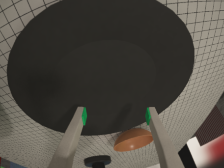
Query: Please give the three-axis offset from the jaws to the bowl at [133, 141]. Reply in plain English.
Result: Getting the fingertips onto the bowl at [133, 141] requires moving 4.1 cm right, 18.1 cm down and 8.0 cm forward.
